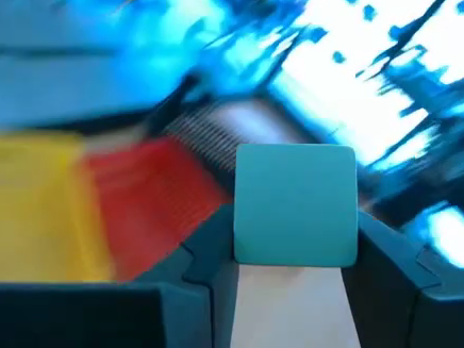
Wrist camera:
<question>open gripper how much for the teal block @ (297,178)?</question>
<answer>3.1 cm.</answer>
